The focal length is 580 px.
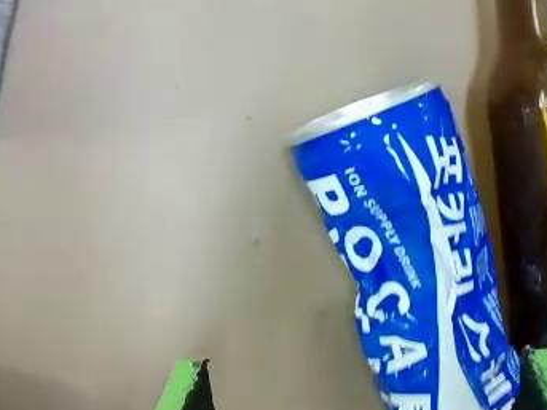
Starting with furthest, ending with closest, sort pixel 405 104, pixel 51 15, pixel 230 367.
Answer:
pixel 230 367 > pixel 51 15 > pixel 405 104

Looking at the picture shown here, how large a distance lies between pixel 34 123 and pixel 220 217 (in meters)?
0.075

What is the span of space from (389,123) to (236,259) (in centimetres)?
7.8

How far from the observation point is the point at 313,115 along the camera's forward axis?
0.199 meters

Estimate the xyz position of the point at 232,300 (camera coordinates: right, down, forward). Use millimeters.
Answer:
(-15, 34, 204)

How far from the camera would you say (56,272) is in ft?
0.646

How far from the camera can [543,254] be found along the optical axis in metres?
0.171

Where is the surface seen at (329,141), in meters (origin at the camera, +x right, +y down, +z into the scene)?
(0.015, -0.018, 0.160)

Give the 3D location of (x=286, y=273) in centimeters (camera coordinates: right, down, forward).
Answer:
(0.4, 2.4, 20.4)

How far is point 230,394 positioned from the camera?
20.8cm

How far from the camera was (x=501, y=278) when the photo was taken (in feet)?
0.635

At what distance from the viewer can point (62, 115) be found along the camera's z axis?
19.1 cm

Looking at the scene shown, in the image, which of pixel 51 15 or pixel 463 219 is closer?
pixel 463 219

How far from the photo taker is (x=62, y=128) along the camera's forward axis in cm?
19.1

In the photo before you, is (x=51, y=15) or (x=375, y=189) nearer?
(x=375, y=189)

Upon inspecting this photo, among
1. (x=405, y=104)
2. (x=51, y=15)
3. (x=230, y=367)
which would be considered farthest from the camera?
(x=230, y=367)

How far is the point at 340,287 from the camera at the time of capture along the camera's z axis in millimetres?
206

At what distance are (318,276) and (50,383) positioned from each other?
0.362 ft

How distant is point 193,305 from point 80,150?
0.221 feet

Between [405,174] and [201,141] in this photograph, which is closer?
[405,174]

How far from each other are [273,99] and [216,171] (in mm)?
32

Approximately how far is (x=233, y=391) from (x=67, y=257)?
78mm

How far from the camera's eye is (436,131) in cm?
15.3
